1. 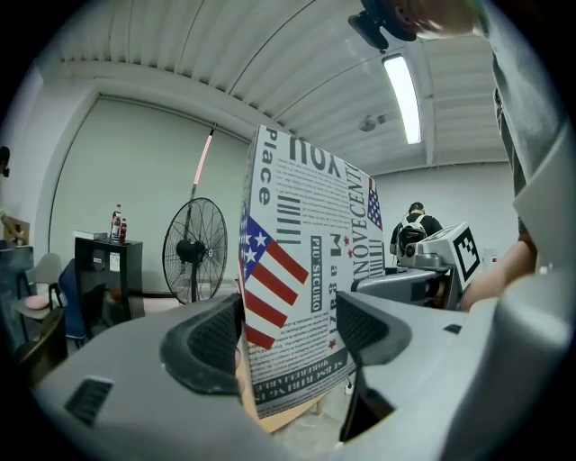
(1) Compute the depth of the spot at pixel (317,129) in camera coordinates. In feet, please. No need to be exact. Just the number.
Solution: 6
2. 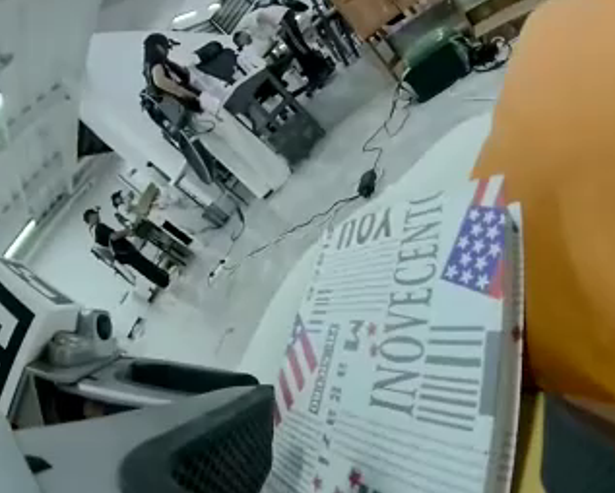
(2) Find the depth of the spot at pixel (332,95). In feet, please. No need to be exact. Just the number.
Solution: 7
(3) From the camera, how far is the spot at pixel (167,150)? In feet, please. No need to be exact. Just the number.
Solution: 12
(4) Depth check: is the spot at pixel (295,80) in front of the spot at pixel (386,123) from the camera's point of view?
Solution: No
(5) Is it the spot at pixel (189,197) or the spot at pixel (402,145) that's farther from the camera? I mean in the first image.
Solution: spot at pixel (402,145)
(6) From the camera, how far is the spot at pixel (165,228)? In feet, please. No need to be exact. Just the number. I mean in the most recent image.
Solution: 12
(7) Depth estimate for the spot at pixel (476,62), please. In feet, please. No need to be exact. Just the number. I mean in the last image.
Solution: 3
